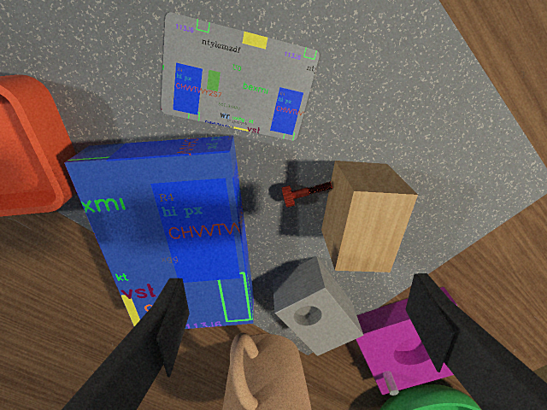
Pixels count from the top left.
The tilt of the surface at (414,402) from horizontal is 84°.
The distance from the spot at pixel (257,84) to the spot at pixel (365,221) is 0.10 metres.
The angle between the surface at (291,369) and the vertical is 5°.
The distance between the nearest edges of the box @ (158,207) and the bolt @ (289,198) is 0.03 metres.
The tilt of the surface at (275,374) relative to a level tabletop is 86°.
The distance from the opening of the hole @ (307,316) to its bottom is 0.01 metres.
